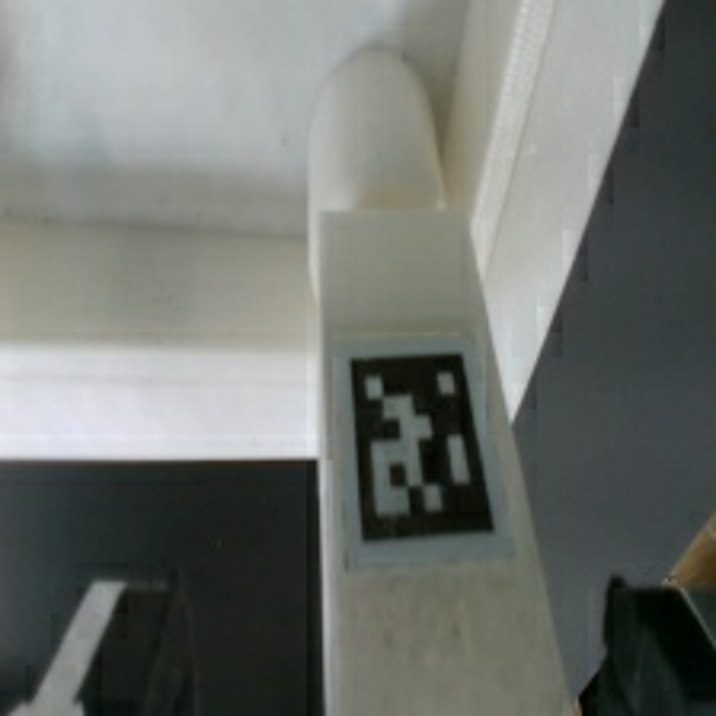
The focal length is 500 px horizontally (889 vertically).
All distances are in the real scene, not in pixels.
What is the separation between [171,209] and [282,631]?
0.565ft

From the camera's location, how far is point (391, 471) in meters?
0.08

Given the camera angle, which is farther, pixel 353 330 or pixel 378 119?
pixel 378 119

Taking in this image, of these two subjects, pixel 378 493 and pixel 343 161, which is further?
pixel 343 161

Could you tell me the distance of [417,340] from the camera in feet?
0.30

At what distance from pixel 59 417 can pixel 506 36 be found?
12.2 cm

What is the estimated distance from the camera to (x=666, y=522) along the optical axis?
25.5 cm

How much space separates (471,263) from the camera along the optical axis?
0.10 meters

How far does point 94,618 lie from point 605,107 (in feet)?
0.35

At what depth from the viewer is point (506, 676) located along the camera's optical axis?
6.9 cm

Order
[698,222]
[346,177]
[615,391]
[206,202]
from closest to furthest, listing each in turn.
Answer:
[346,177]
[206,202]
[698,222]
[615,391]

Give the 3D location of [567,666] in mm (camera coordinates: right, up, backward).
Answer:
(135, -117, -336)

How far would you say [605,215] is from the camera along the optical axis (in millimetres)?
158

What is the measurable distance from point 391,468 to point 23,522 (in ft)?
0.63

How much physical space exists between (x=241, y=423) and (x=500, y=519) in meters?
0.09

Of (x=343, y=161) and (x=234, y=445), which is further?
(x=234, y=445)

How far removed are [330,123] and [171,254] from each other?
0.167 feet

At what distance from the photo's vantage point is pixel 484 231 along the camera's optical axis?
11.7 cm

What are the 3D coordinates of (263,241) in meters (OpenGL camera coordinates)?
(-0.029, 0.018, -0.145)

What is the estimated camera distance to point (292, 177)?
5.41 inches

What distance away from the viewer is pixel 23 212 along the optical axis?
5.34 inches

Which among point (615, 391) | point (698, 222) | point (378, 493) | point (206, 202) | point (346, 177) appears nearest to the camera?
point (378, 493)

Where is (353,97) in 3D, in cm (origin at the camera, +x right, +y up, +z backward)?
(-0.2, 3.4, -11.9)
